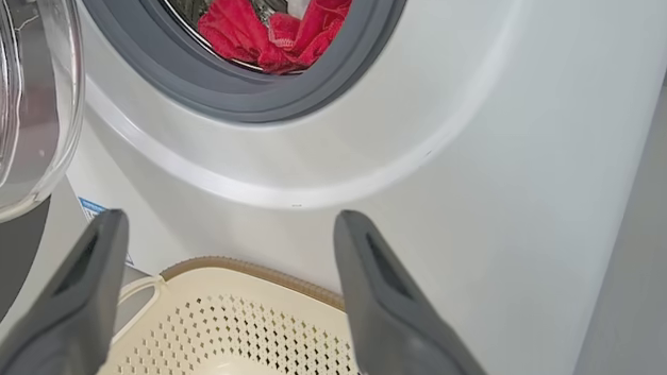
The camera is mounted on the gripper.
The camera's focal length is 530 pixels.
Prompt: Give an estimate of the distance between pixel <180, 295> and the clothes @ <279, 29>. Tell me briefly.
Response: Around 285 millimeters, point to point.

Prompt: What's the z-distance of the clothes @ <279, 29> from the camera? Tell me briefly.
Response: 455 millimeters from the camera.

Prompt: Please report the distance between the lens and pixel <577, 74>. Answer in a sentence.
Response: It's about 287 millimeters away.

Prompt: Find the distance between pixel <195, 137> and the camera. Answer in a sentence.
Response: I'd say 483 millimeters.

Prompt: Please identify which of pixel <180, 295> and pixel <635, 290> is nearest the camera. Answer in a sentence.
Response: I'd say pixel <180, 295>.

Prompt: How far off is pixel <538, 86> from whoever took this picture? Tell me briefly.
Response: 299 millimeters or so.

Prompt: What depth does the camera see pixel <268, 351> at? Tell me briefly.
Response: 565 millimeters or so.

